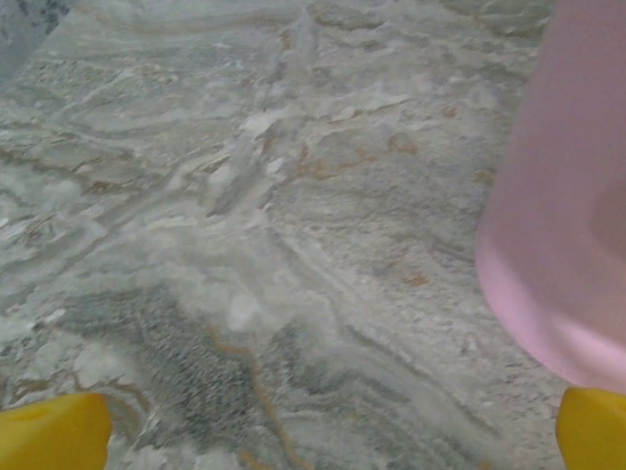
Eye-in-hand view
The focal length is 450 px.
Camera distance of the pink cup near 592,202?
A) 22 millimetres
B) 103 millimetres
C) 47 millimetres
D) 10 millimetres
B

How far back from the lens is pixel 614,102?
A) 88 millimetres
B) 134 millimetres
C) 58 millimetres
A

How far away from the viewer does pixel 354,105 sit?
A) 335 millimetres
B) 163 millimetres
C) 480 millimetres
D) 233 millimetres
D

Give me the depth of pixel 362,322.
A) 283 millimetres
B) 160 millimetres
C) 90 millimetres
B

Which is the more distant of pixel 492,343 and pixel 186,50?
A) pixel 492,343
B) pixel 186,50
B

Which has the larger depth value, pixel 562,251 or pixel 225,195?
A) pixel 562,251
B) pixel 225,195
B

